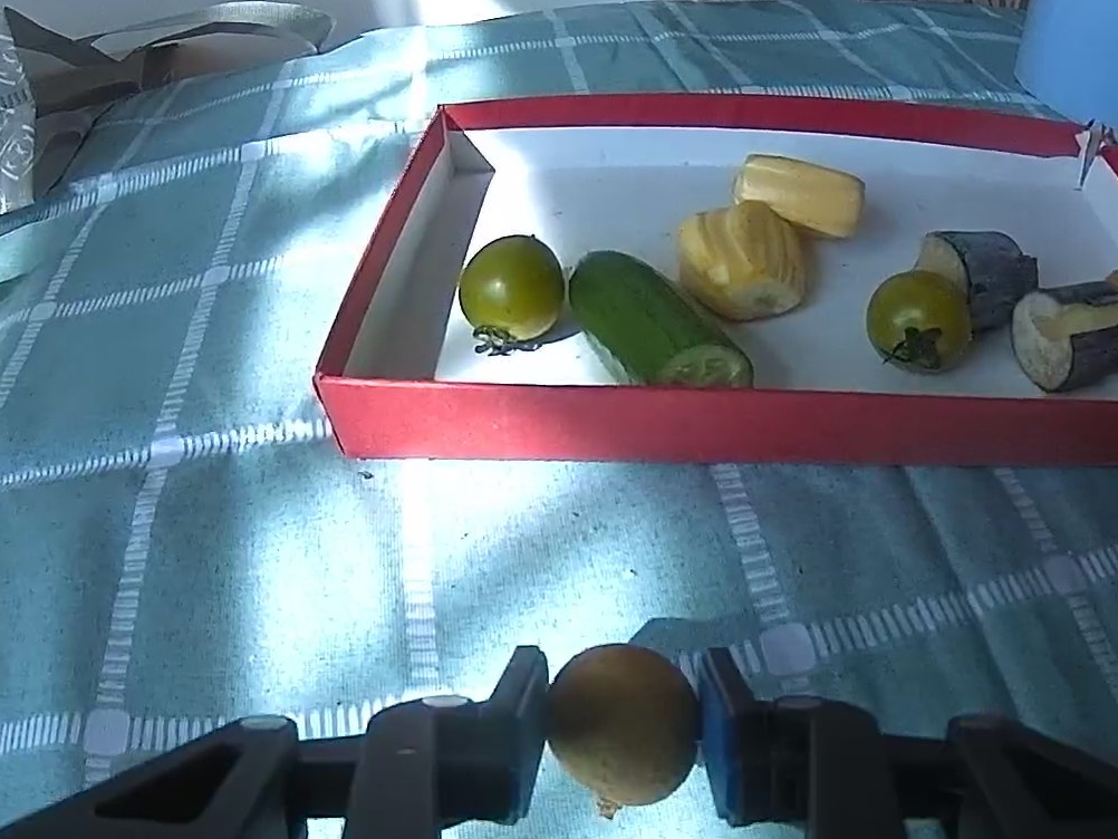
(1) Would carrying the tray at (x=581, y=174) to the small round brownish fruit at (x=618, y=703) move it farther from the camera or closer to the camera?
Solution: Closer.
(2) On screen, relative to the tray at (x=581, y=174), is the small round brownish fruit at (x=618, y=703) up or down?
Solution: Down.
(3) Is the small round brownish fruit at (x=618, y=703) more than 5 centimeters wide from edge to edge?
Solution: Nope.
